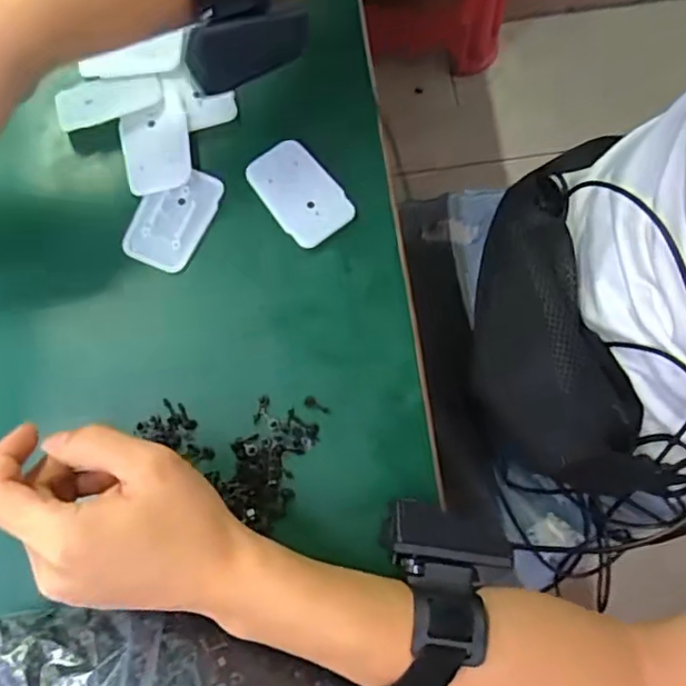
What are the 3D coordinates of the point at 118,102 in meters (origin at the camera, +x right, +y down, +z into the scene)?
(-0.146, -0.156, 0.418)

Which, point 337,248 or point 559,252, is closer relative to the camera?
point 337,248

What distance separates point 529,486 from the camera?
20.54 inches

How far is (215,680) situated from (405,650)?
0.09 metres

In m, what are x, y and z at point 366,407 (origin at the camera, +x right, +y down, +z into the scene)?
(0.014, 0.039, 0.392)

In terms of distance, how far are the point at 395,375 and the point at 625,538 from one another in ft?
0.86

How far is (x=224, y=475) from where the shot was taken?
14.74 inches

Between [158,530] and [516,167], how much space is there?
1119 millimetres

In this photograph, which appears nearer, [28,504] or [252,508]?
[28,504]

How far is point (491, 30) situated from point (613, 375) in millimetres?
1077

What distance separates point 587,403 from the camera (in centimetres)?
45.6

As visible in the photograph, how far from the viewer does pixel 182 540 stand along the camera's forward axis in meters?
0.28

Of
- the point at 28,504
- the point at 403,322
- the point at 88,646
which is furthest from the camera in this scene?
the point at 403,322

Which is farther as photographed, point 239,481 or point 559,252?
point 559,252

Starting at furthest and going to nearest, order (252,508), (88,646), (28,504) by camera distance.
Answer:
(252,508) → (88,646) → (28,504)

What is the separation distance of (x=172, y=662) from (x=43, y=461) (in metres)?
0.12

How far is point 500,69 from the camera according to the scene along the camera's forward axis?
4.060ft

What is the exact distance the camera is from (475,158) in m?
1.23

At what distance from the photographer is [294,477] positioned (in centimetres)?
37.8

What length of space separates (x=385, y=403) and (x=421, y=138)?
93.6 centimetres

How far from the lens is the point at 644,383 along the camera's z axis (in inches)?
18.06

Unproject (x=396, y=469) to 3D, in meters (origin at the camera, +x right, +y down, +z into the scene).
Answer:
(0.032, 0.076, 0.385)

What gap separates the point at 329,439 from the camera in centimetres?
38.6
